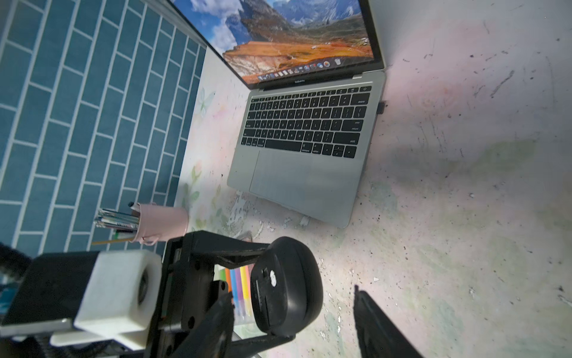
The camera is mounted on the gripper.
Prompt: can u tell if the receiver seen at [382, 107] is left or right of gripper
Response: right

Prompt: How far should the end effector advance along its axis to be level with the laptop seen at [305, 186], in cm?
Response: 23.5 cm

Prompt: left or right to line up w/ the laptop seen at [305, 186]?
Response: right

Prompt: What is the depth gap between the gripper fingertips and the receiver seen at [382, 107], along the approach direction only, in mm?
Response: 235 mm

